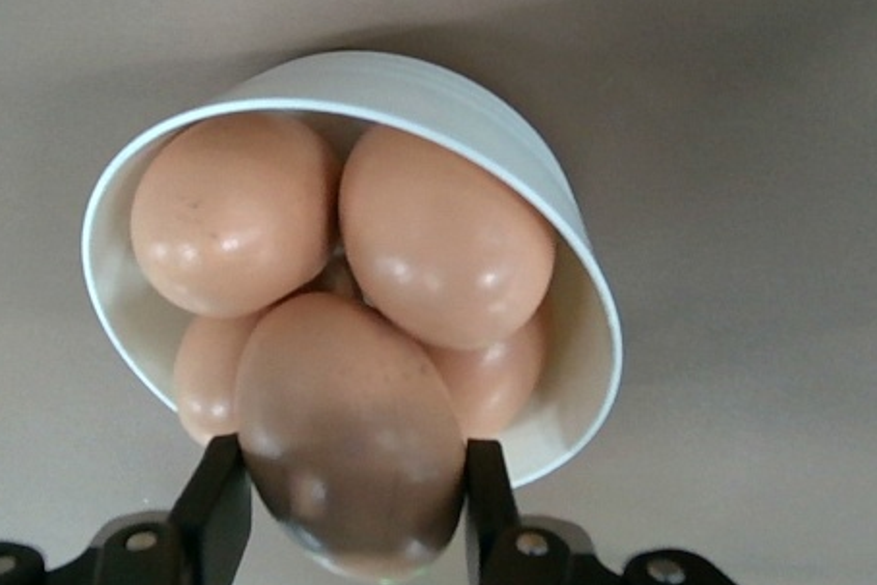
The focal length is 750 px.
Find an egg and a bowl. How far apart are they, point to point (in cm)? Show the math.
Egg: at (348, 460), depth ≈ 13.5 cm
Bowl: at (559, 205), depth ≈ 14.7 cm
Difference in the image plane ≈ 6.1 cm
Depth difference = 14.7 - 13.5 = 1.2 cm
Distance = √(difference in the image plane² + depth difference²) = √(6.1² + 1.2²) = 6.2 cm
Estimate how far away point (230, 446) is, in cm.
14.9
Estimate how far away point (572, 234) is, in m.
0.140
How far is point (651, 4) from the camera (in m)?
0.157
